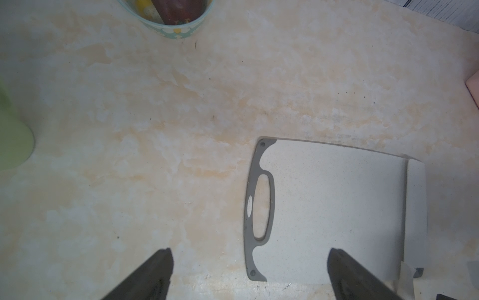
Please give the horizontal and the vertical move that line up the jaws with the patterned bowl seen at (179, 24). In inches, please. 3.2 left, 5.2 up
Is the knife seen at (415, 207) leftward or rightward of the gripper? right
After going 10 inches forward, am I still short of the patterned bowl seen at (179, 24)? no
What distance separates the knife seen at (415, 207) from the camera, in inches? 12.2
